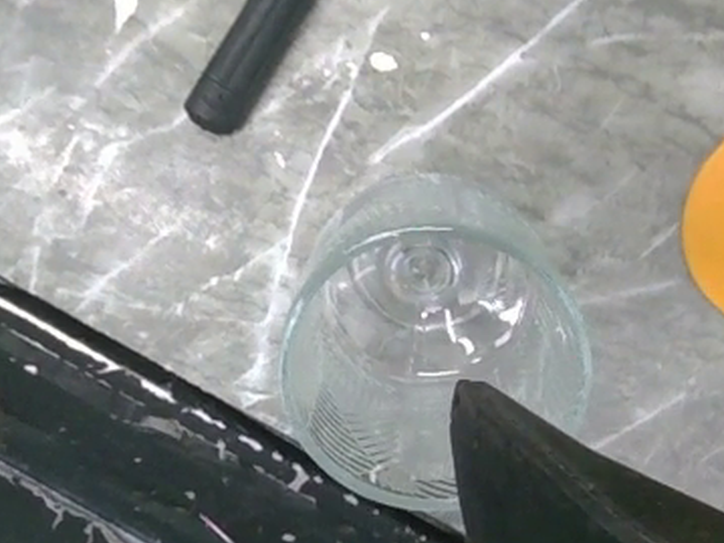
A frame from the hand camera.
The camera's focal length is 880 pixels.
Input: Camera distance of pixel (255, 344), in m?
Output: 0.316 metres
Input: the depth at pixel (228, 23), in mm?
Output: 287 millimetres
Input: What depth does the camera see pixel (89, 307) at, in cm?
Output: 31.5 centimetres
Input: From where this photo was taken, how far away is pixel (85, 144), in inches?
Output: 11.8 inches
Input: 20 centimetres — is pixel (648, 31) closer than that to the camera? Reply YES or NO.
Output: NO
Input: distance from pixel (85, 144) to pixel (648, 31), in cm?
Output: 18.7 centimetres
